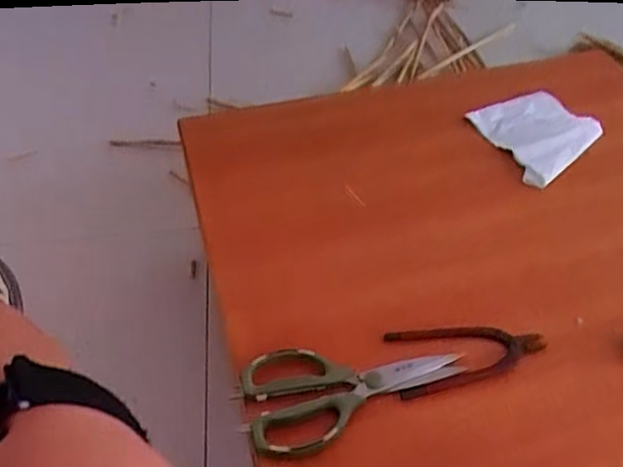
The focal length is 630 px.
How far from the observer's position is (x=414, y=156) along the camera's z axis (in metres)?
0.786

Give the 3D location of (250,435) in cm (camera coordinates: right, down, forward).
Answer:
(-5.1, 16.9, 53.0)

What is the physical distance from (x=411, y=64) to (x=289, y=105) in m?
0.636

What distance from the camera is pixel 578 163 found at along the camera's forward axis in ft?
2.574

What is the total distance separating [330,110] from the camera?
83.5 centimetres

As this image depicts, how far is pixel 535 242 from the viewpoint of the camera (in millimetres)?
686

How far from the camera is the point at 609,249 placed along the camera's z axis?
2.227ft

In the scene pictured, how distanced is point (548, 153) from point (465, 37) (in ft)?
3.373

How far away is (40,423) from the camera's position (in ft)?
0.591

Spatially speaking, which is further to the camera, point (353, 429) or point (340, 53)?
point (340, 53)

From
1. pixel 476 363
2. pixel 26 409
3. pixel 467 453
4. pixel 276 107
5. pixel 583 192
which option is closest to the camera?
pixel 26 409

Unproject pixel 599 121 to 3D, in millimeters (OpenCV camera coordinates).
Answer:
(391, -153, 845)

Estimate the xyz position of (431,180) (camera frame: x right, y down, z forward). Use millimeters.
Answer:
(147, -66, 772)

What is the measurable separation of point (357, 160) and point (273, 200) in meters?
0.141

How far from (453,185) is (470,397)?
28.8 centimetres

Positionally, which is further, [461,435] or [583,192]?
[583,192]

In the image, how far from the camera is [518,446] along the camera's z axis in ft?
1.730

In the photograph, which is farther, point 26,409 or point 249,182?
point 249,182

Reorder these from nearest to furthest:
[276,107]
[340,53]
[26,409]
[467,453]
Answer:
1. [26,409]
2. [467,453]
3. [276,107]
4. [340,53]

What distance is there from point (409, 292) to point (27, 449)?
48.3 centimetres

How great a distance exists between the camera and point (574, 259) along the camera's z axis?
26.40 inches

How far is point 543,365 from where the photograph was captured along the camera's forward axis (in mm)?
585

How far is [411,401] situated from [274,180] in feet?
1.220
